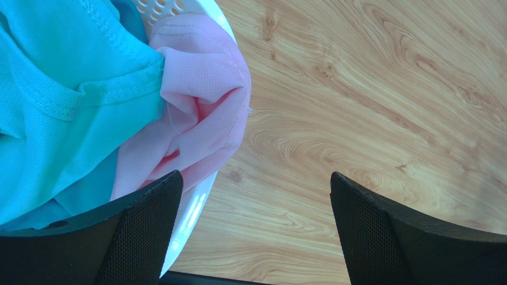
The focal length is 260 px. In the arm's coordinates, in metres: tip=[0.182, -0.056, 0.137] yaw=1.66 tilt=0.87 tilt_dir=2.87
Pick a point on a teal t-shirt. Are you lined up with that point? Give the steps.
Teal t-shirt: pixel (60, 89)
Going straight down, the gripper lands at: (208, 153)
Gap right in the picture ≈ -0.092 m
Gap up in the picture ≈ 0.045 m
Picture right, in the arm's axes = (cos(yaw), sin(yaw)) = (cos(1.66), sin(1.66)) = (-0.089, 0.996)
Picture up, in the arm's axes = (-sin(yaw), cos(yaw)) = (-0.996, -0.089)
Move = gap right * picture right + gap up * picture up = -0.092 * (-0.089, 0.996) + 0.045 * (-0.996, -0.089) = (-0.037, -0.096) m
Goal = tip + move = (0.182, -0.056) + (-0.037, -0.096) = (0.145, -0.152) m
Length of the move = sqrt((-0.037)^2 + (-0.096)^2) = 0.103 m
Lined up (within 0.02 m)? 0.103 >= 0.02, so no
